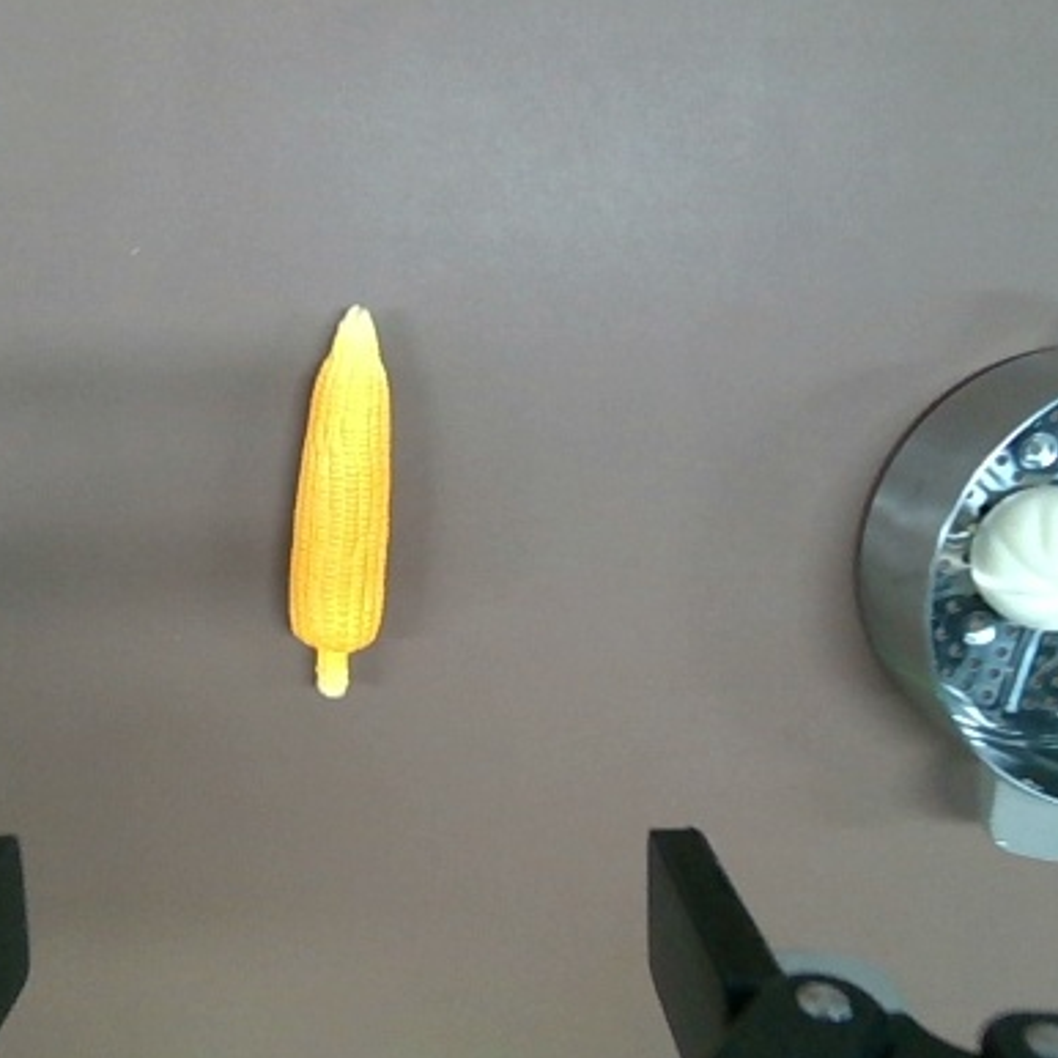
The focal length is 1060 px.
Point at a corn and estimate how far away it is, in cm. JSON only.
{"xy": [338, 511], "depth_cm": 54.1}
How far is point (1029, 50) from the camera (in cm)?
54.2
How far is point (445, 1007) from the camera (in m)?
0.647
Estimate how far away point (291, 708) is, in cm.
60.6
